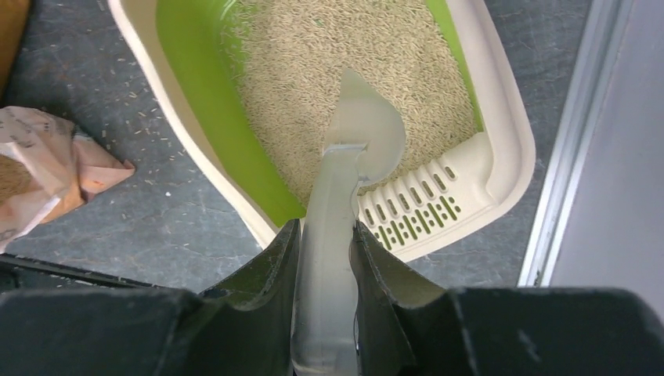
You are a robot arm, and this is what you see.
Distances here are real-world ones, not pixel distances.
Measure the straight-line distance from the point at (x=173, y=223) to the point at (x=564, y=167).
Answer: Approximately 19.7 inches.
distance from the point at (x=525, y=264) to the point at (x=460, y=146)?
Answer: Best guess: 7.6 inches.
How far is the point at (x=525, y=264) from me, looking through this camera?
Answer: The point at (x=525, y=264) sits about 15.5 inches away.
Estimate the distance that separates the point at (x=220, y=45) and the point at (x=208, y=250).
Answer: Estimated: 10.8 inches.
